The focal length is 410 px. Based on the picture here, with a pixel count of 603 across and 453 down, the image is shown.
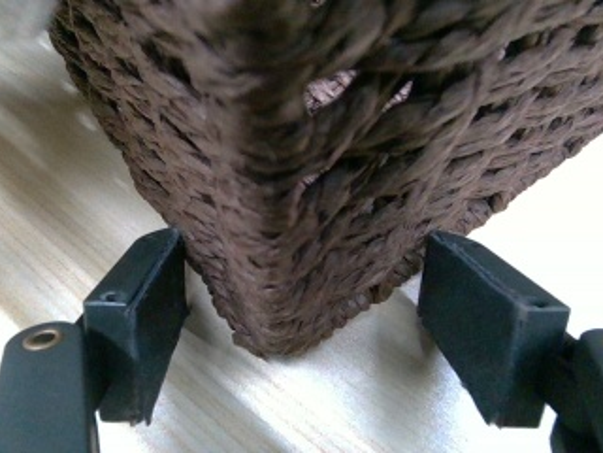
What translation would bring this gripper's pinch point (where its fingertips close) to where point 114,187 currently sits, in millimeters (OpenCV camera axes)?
(-54, -18, 5)

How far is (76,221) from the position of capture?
4.40 inches

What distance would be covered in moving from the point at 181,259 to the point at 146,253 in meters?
0.011

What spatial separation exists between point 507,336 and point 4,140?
0.484 feet

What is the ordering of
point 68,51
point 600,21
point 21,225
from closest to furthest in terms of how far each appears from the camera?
point 600,21 → point 68,51 → point 21,225

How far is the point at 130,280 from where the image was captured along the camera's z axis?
0.067 meters

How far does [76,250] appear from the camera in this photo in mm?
107

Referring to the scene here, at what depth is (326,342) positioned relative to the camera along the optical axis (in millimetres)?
102

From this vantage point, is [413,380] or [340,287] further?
[413,380]

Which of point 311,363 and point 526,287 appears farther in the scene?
point 311,363

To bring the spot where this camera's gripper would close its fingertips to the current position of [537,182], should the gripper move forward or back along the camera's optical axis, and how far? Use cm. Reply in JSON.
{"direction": "forward", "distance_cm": 2.1}

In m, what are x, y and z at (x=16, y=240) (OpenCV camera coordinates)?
(-0.080, 0.004, 0.107)

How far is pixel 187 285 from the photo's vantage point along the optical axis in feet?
0.307

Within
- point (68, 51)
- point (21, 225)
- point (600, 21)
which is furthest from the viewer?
point (21, 225)

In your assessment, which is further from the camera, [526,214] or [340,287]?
[526,214]

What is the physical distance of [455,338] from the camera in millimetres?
81

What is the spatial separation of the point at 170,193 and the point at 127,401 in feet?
0.121

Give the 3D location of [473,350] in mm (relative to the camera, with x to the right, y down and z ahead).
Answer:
(30, 22, 75)

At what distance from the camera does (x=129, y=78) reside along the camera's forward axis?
0.190 ft

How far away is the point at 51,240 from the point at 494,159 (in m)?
0.111

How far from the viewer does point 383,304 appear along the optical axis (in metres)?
0.100

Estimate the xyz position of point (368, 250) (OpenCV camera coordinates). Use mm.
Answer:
(11, 4, 68)

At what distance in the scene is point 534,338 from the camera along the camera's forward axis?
6.6 centimetres

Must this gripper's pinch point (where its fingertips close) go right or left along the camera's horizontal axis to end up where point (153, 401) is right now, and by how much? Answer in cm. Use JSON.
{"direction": "left", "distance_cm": 2.4}

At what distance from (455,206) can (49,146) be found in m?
0.120

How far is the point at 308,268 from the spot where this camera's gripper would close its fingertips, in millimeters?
58

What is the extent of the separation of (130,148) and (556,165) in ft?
0.408
